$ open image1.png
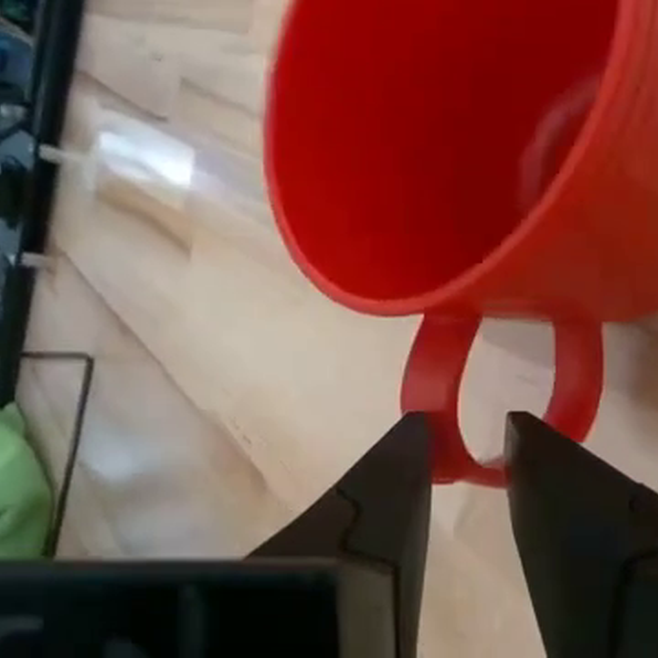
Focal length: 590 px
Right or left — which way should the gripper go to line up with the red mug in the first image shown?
Right
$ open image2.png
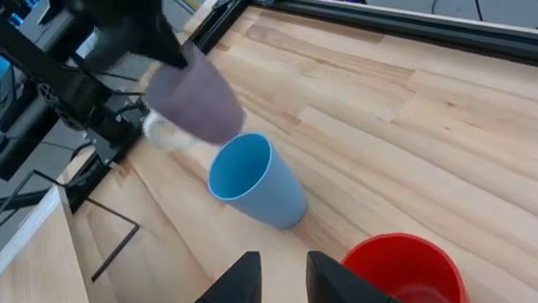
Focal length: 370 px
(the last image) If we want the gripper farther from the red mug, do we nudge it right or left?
Left
